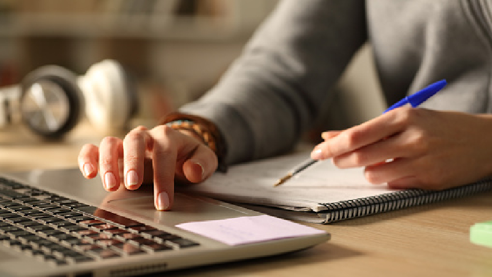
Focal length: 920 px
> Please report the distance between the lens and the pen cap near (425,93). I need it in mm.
676 mm
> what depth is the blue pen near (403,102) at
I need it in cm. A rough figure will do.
68 cm
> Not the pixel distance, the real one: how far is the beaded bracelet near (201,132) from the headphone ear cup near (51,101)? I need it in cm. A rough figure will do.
33 cm
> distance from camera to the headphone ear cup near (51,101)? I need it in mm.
1032 mm
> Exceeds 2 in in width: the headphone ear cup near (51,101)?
yes
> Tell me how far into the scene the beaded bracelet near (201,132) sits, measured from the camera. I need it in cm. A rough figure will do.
76 cm
